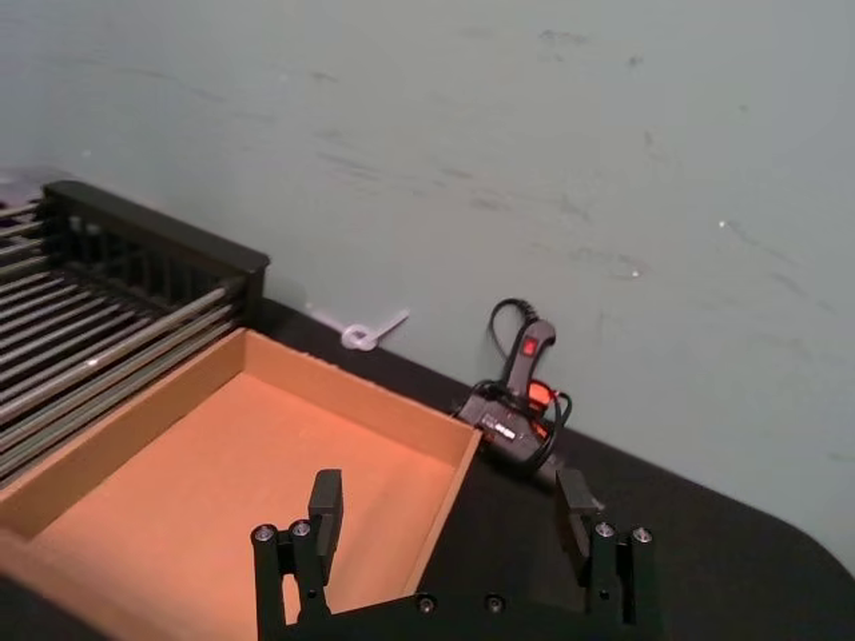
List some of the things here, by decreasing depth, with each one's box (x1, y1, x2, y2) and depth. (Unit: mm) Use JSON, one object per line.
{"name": "white cable tie", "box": [309, 308, 410, 351], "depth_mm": 481}
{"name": "metal rod rack", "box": [0, 183, 250, 486], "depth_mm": 439}

